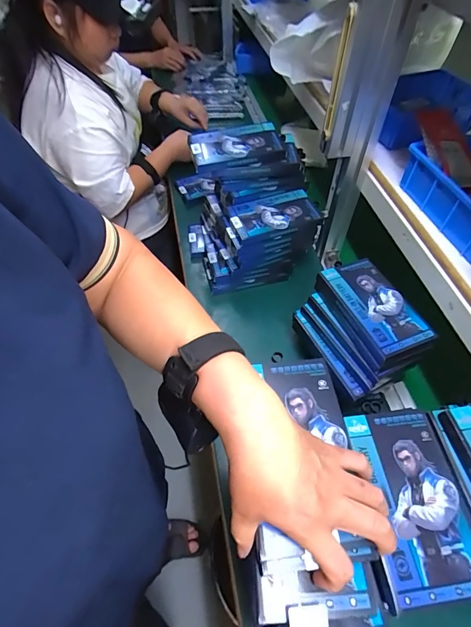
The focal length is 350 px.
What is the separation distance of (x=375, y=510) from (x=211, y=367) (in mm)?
167

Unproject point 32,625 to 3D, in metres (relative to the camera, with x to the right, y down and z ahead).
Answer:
(-0.101, 0.155, 0.175)

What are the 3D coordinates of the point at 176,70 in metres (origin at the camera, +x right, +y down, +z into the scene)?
(-0.207, -0.856, 1.244)

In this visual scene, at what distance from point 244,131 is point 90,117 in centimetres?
33.9

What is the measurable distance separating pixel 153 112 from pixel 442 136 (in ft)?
2.636

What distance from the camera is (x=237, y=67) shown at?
1.304 metres

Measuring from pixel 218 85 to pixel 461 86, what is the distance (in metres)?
0.767

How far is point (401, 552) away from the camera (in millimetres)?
311

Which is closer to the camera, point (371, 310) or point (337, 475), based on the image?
point (337, 475)

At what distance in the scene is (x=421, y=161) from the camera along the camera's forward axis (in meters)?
0.500

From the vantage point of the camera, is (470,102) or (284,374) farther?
(470,102)

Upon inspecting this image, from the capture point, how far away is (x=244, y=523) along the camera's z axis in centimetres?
27.3

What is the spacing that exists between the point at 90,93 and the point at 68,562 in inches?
33.41

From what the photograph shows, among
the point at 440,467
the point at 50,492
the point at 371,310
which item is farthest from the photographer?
the point at 371,310

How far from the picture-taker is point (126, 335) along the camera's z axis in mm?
317

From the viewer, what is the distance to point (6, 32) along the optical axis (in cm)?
75.0

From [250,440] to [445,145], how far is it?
502mm

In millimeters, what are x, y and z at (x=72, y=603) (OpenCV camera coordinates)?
(-90, 161, 196)

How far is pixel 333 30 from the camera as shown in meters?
0.630

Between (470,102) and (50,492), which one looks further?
(470,102)

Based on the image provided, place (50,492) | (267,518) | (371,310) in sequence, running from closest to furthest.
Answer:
(50,492) < (267,518) < (371,310)

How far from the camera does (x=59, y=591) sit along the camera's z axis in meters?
0.189

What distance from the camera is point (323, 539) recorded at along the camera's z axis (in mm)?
254
